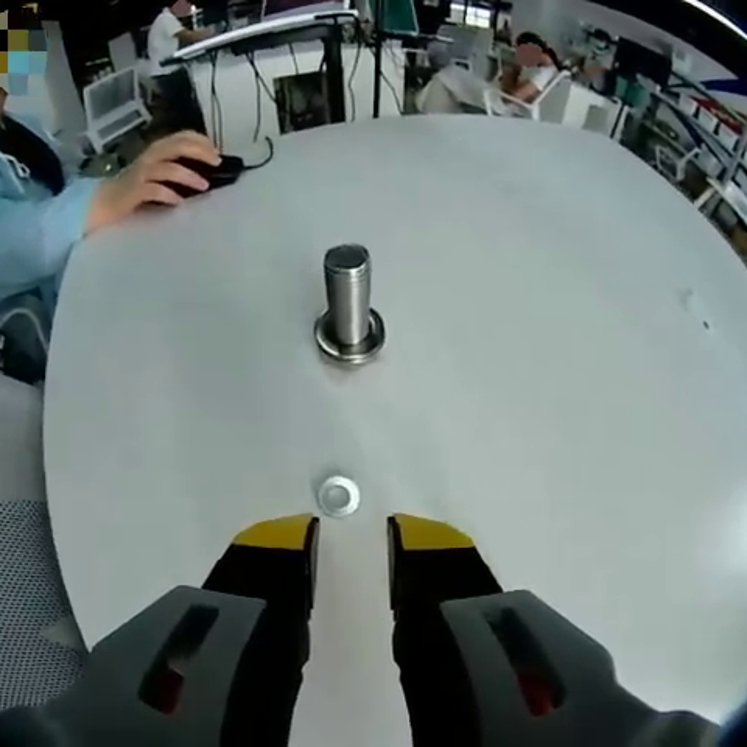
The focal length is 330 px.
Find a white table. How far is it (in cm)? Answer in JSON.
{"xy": [571, 403], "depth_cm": 16.2}
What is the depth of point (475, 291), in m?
0.204
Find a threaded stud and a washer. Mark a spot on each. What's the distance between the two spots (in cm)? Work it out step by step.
Threaded stud: pixel (349, 302), depth ≈ 13.9 cm
Washer: pixel (336, 497), depth ≈ 14.6 cm
Gap in the image plane ≈ 8.8 cm
Depth gap = 14.6 - 13.9 = 0.7 cm
Total distance = sqrt(gap in the image plane^2 + depth gap^2) = sqrt(8.8^2 + 0.7^2) = 8.8 cm
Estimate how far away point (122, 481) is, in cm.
14.9
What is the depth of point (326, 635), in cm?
11.3
